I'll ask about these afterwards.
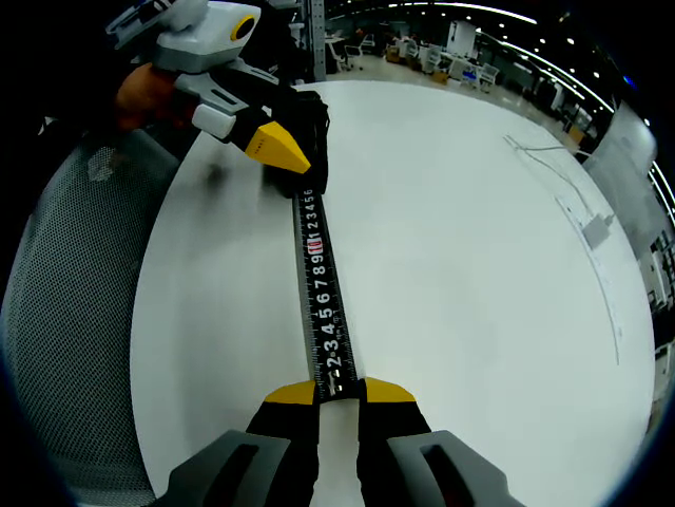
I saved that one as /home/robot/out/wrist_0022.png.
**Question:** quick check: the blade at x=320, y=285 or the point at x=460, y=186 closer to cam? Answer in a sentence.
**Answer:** In the comparison between the blade at x=320, y=285 and the point at x=460, y=186, the closer to the camera is the blade at x=320, y=285.

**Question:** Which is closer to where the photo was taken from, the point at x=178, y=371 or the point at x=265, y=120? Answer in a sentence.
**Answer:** Between the point at x=178, y=371 and the point at x=265, y=120, the one more in the foreground is the point at x=178, y=371.

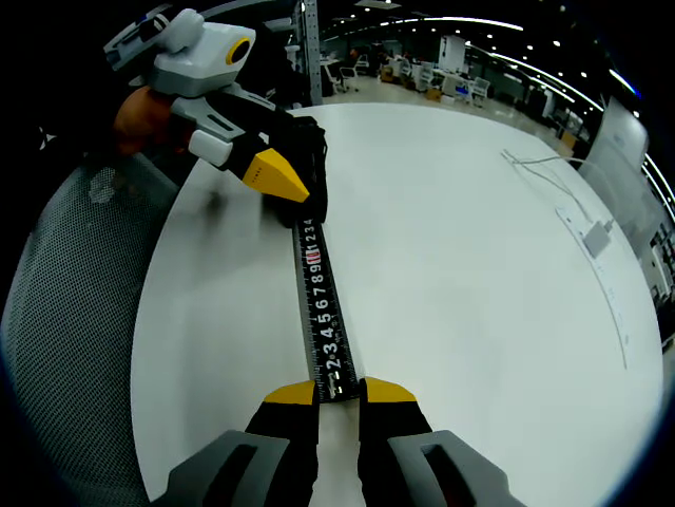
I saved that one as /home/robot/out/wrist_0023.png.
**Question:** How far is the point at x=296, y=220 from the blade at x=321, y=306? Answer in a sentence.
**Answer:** The point at x=296, y=220 and the blade at x=321, y=306 sit about 85 millimetres from each other.

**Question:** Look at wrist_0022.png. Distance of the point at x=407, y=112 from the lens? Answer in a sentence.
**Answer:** The point at x=407, y=112 appears at a camera distance of 267 millimetres.

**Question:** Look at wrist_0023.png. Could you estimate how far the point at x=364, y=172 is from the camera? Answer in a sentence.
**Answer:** Seen from the camera, the point at x=364, y=172 lies at a depth of 227 millimetres.

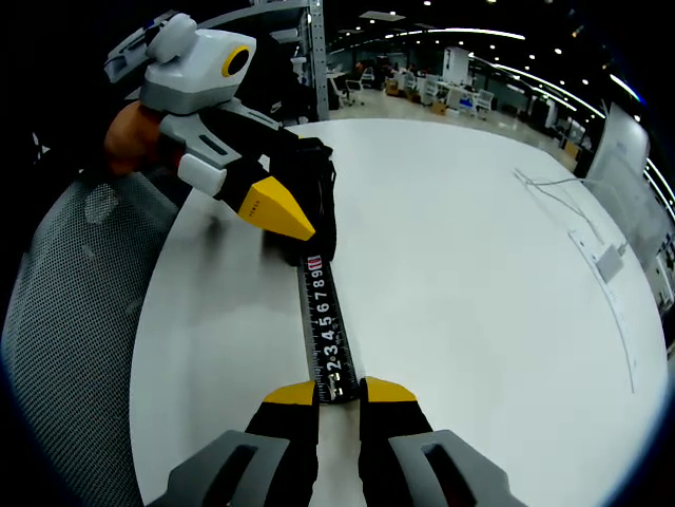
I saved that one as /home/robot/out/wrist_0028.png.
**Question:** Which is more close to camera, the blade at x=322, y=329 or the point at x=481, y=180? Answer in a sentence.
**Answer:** Between the blade at x=322, y=329 and the point at x=481, y=180, the lens is nearest to the blade at x=322, y=329.

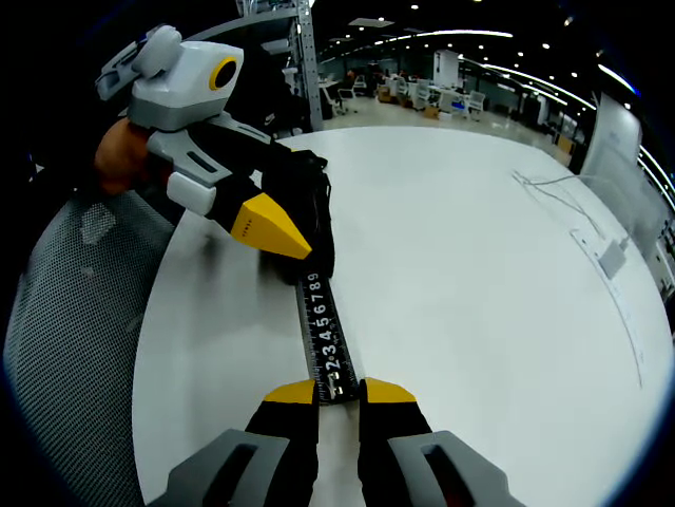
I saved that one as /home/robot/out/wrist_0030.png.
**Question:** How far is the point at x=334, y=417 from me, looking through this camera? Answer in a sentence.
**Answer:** From the lens, the point at x=334, y=417 is about 111 millimetres away.

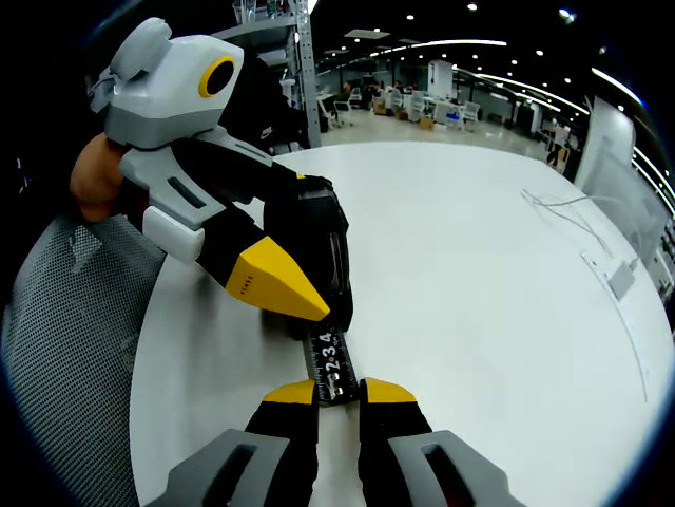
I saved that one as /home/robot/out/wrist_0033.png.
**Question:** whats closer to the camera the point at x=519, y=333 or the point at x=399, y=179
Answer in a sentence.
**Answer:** The nearer to the camera, of the point at x=519, y=333 and the point at x=399, y=179, is the point at x=519, y=333.

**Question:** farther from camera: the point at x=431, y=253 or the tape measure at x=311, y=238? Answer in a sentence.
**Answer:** Of the point at x=431, y=253 and the tape measure at x=311, y=238, the more remote from the camera is the point at x=431, y=253.

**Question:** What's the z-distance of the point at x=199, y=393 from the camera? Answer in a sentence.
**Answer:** The point at x=199, y=393 sits 117 millimetres from the camera.

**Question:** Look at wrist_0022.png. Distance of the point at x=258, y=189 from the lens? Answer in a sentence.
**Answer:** The photo places the point at x=258, y=189 at a depth of 189 millimetres.

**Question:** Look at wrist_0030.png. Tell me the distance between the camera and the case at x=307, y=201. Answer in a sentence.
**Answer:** The camera depth at the case at x=307, y=201 is 148 millimetres.

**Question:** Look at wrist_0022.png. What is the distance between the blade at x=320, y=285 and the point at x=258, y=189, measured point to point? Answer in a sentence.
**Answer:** The distance separating the blade at x=320, y=285 and the point at x=258, y=189 is roughly 117 millimetres.

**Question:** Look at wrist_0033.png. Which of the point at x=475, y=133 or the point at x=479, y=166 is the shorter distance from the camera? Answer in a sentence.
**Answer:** Of the point at x=475, y=133 and the point at x=479, y=166, the camera is closer to the point at x=479, y=166.

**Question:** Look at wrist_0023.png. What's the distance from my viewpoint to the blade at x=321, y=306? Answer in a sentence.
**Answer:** The blade at x=321, y=306 appears at a camera distance of 134 millimetres.

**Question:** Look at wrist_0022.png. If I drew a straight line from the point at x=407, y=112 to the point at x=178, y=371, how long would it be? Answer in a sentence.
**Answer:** As the crow flies, the point at x=407, y=112 to the point at x=178, y=371 is 408 millimetres.

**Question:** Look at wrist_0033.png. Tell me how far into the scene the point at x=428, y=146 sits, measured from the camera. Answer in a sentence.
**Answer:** Seen from the camera, the point at x=428, y=146 lies at a depth of 432 millimetres.

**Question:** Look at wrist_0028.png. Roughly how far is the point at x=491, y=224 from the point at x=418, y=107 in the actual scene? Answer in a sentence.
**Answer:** A string stretched from the point at x=491, y=224 to the point at x=418, y=107 would measure 4412 millimetres.

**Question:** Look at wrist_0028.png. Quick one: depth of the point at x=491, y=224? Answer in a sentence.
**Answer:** The point at x=491, y=224 lies at roughly 192 millimetres from the camera.

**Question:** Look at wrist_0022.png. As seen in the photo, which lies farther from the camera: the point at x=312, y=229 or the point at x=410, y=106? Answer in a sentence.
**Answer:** Between the point at x=312, y=229 and the point at x=410, y=106, the more distant from the lens is the point at x=410, y=106.

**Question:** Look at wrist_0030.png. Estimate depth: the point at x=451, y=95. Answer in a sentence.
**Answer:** In camera coordinates, the point at x=451, y=95 has a depth of 3073 millimetres.

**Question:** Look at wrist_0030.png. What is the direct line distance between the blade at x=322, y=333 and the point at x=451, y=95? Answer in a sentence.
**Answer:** The direct distance between the blade at x=322, y=333 and the point at x=451, y=95 works out to 5094 millimetres.

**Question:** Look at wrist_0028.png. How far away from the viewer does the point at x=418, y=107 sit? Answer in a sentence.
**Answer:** Looking through the camera, the point at x=418, y=107 is about 3195 millimetres away.

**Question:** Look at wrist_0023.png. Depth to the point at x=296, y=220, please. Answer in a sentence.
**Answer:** The photo places the point at x=296, y=220 at a depth of 184 millimetres.

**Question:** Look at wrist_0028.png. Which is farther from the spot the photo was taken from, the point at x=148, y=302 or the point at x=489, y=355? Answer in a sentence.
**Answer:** Between the point at x=148, y=302 and the point at x=489, y=355, the object deeper in the scene is the point at x=148, y=302.

